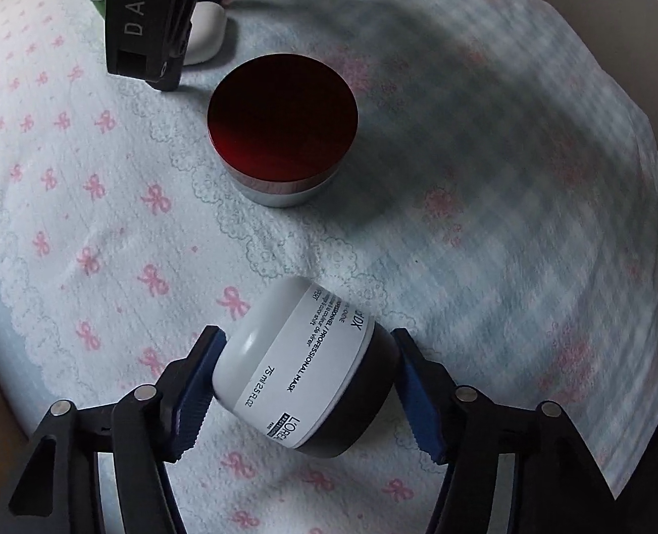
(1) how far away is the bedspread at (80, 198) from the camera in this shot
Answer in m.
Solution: 0.103
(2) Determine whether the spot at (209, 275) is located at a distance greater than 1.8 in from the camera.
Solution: Yes.
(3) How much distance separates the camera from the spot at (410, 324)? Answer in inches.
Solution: 4.3
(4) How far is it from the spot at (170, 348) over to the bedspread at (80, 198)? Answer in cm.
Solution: 7.9
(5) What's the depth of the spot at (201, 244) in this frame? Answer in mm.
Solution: 107
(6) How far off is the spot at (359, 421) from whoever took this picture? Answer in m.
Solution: 0.084
